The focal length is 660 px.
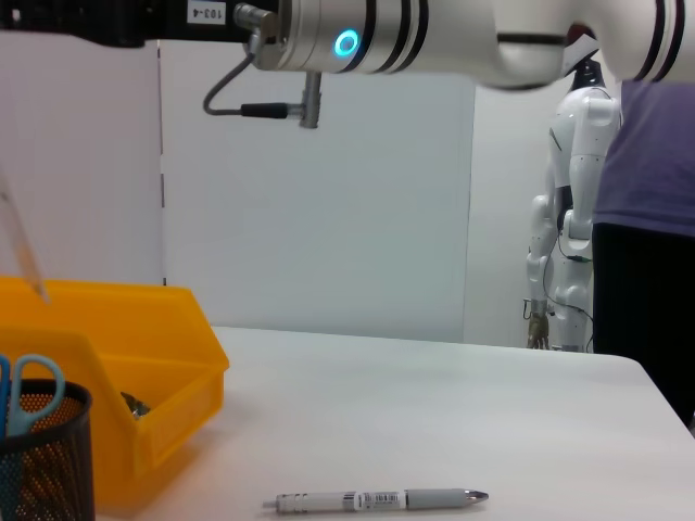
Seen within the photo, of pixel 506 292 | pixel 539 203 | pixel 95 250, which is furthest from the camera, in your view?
pixel 506 292

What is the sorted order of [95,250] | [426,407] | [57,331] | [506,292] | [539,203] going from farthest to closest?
[506,292] > [539,203] > [95,250] > [426,407] > [57,331]

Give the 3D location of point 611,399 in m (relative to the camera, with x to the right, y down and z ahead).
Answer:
(0.255, 0.131, 0.631)

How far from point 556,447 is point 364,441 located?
15.1 centimetres

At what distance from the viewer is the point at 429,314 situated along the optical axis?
0.839 meters

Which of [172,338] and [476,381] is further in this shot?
[476,381]

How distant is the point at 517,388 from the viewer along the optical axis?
65.8cm

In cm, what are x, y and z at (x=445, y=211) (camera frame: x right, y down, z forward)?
(12.9, -6.2, 81.6)

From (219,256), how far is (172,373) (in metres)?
0.352

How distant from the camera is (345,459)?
49.9 cm

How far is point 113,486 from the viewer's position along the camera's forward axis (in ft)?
1.352

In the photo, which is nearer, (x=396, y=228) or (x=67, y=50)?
(x=67, y=50)

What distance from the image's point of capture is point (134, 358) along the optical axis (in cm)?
53.9

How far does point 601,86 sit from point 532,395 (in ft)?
5.307

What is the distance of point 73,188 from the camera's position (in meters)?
0.692

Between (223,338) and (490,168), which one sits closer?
(223,338)

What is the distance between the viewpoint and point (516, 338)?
2.618 metres

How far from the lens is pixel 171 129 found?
33.61 inches

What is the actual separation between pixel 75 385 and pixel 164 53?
587 millimetres

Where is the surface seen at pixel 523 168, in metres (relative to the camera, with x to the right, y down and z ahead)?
(0.693, -0.352, 2.526)

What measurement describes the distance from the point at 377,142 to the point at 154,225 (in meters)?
0.306

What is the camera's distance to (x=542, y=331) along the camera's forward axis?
2382 mm

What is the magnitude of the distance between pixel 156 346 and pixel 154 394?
0.038m
